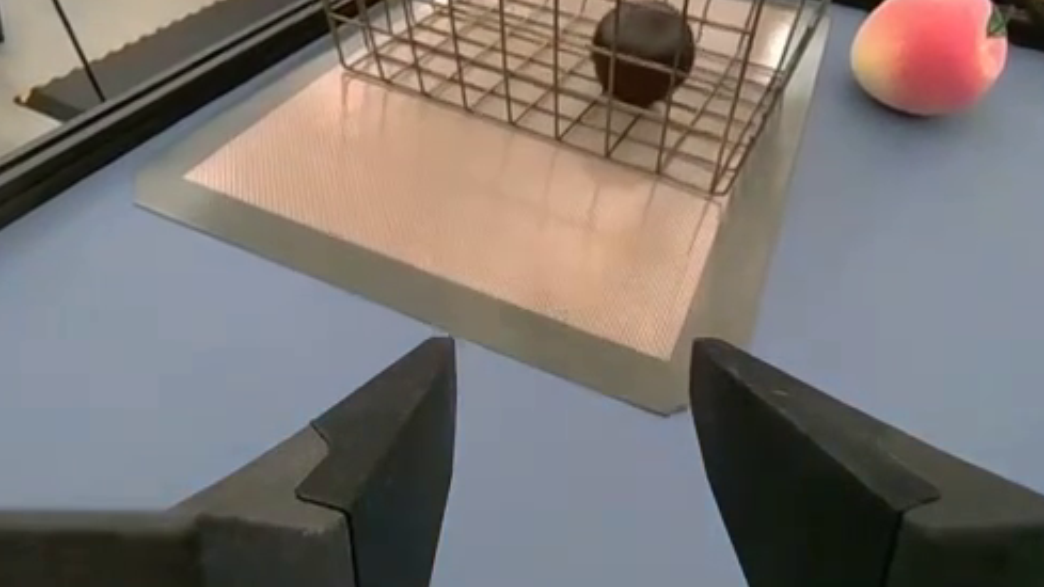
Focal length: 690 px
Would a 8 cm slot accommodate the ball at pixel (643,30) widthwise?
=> Yes
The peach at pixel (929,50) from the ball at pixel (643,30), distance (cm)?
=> Around 16.6 cm
